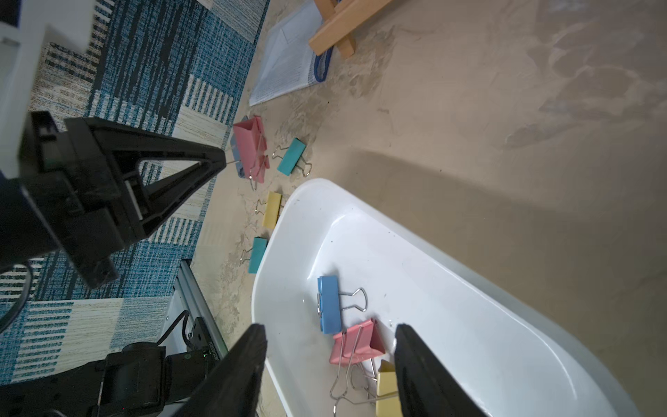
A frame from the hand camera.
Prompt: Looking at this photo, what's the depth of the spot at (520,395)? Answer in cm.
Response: 14

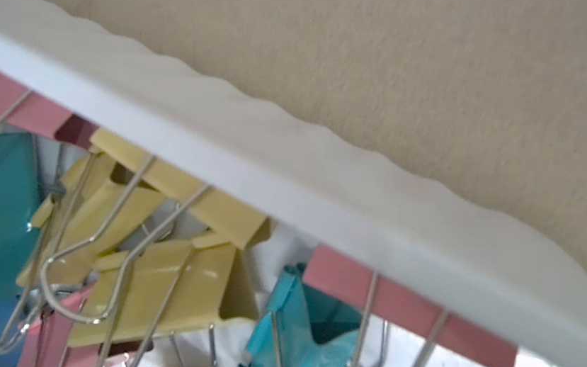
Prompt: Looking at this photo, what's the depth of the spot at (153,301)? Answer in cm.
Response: 15

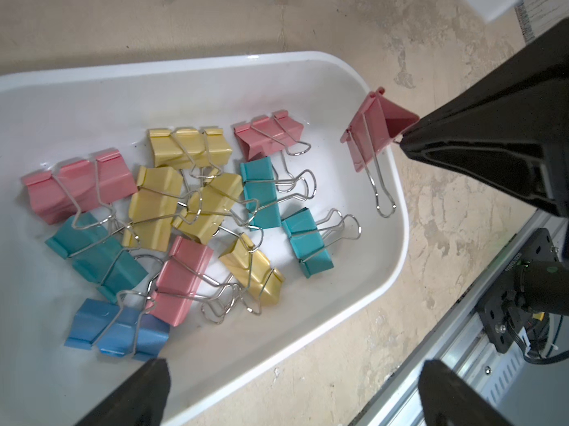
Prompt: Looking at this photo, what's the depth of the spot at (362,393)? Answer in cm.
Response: 25

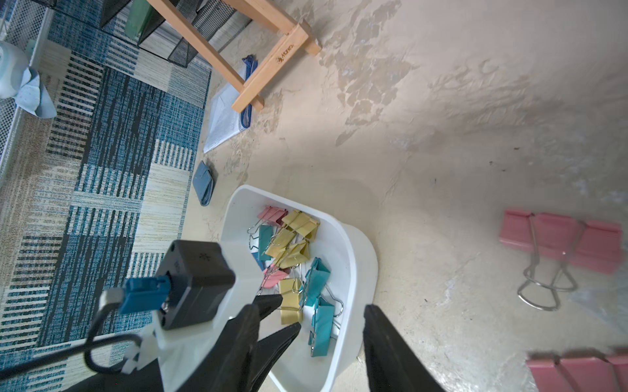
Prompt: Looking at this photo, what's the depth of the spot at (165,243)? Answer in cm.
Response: 71

